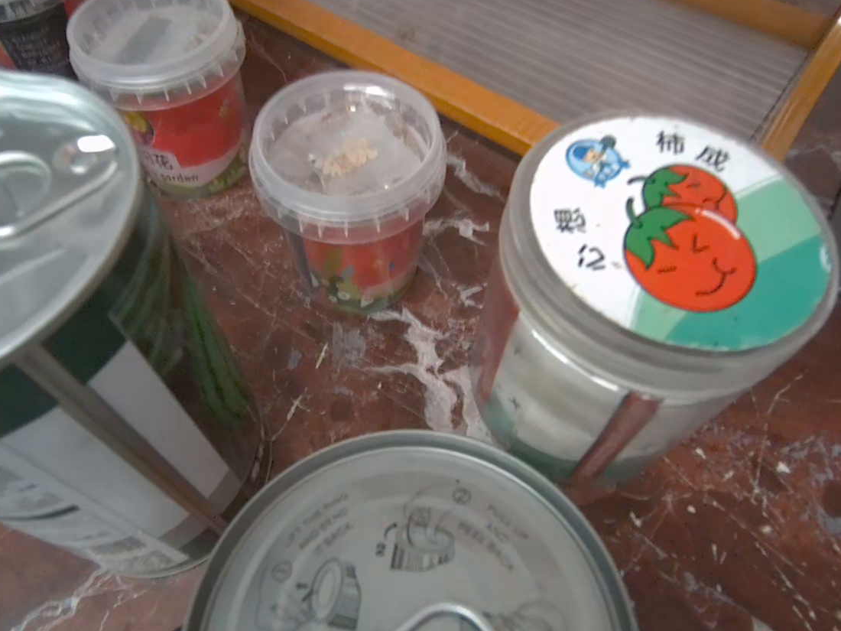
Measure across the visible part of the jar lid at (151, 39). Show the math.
True size ~ 6.7 cm
Endpoints: (70, 50), (240, 29)
Size in the image = sqrt((240 - 70)**2 + (50 - 29)**2) = 171 px
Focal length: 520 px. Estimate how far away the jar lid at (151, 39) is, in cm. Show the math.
Distance = focal length * true size / size in the image = 520 * 6.7 / 171 = 20.4 cm
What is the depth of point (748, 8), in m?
0.303
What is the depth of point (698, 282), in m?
0.126
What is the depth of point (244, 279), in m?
0.233
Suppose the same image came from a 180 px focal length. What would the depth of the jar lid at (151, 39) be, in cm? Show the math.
Distance = focal length * true size / size in the image = 180 * 6.7 / 171 = 7.1 cm
